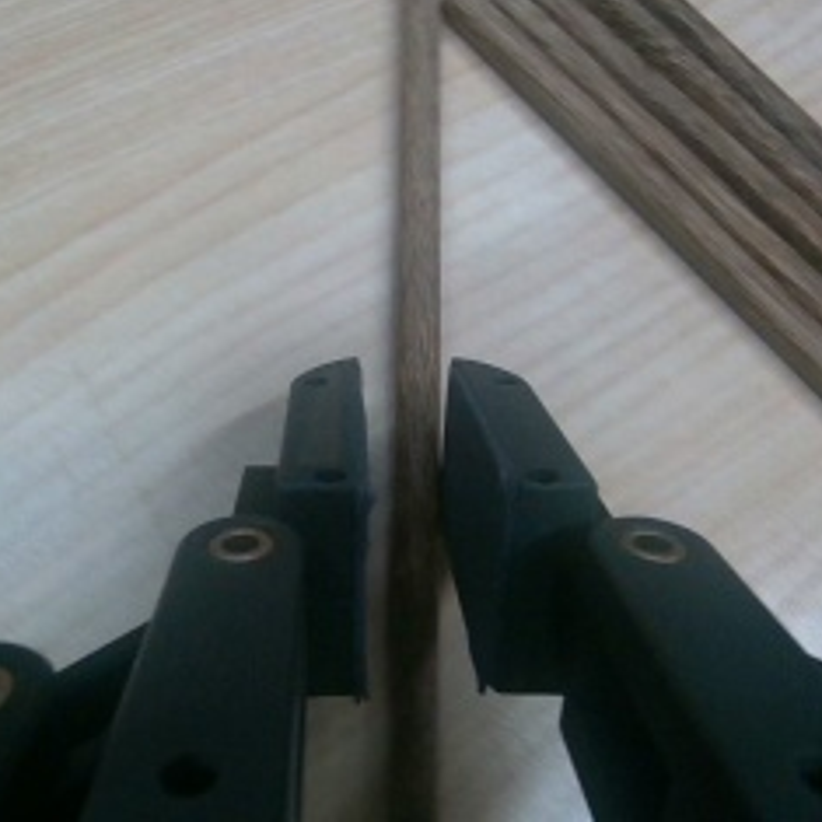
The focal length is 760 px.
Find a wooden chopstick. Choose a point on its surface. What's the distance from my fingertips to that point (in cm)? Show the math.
Where the fingertips would meet: at (397, 453), depth ≈ 11.4 cm
Wooden chopstick: at (778, 292), depth ≈ 12.1 cm
Forward = object depth - fingertip depth = 12.1 - 11.4 = 0.7 cm
Right of the fingertips ≈ 6.2 cm
Down from the fingertips ≈ -2.5 cm
Distance = √(forward² + right² + down²) = √(0.7² + 6.2² + (-2.5)²) = 6.7 cm
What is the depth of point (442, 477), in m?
0.098
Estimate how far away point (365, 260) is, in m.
0.128
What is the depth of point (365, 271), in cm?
12.7
